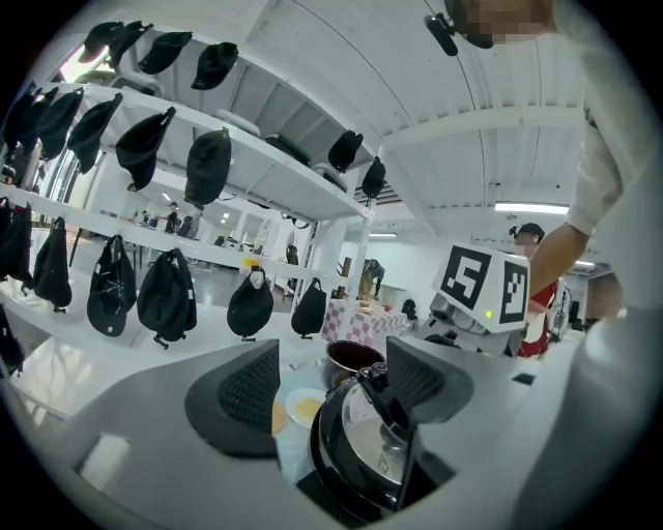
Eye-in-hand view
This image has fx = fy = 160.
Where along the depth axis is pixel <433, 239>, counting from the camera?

Around 3.93 metres

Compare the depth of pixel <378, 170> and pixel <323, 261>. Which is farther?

Pixel <323, 261>

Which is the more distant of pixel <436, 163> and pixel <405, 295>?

Pixel <405, 295>

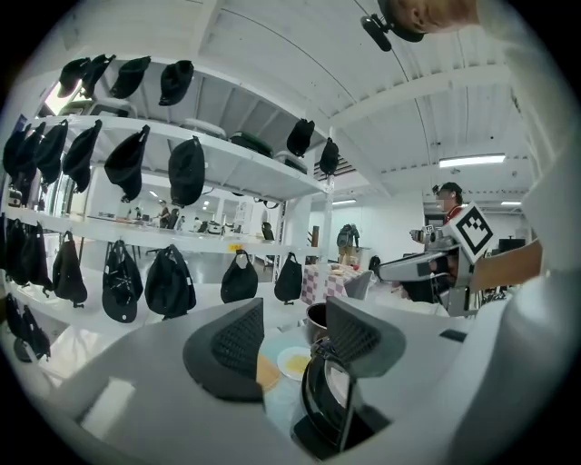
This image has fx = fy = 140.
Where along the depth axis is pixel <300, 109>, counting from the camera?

Around 1.38 metres

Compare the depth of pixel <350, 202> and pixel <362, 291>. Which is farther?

Pixel <350, 202>

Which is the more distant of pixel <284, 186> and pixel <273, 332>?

Pixel <284, 186>

